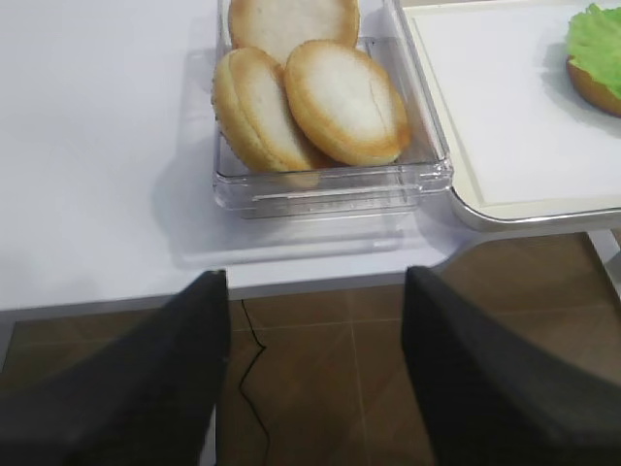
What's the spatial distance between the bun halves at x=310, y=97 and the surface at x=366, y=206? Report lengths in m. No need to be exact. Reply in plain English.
Straight-line distance, the bun halves at x=310, y=97 to the surface at x=366, y=206: 0.08 m.
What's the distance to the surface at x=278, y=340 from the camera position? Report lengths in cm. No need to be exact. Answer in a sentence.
From where the picture was taken, the surface at x=278, y=340 is about 108 cm away.
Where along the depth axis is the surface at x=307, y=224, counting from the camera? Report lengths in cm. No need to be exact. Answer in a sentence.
The camera sees the surface at x=307, y=224 at a depth of 32 cm.
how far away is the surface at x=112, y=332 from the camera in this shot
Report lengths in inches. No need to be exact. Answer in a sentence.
The estimated depth of the surface at x=112, y=332 from the camera is 44 in.
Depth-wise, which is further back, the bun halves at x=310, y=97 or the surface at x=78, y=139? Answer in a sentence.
In this photo, of the bun halves at x=310, y=97 and the surface at x=78, y=139, the more distant one is the surface at x=78, y=139.
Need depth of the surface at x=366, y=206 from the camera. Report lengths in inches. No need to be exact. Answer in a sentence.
The surface at x=366, y=206 lies at roughly 12 in from the camera.
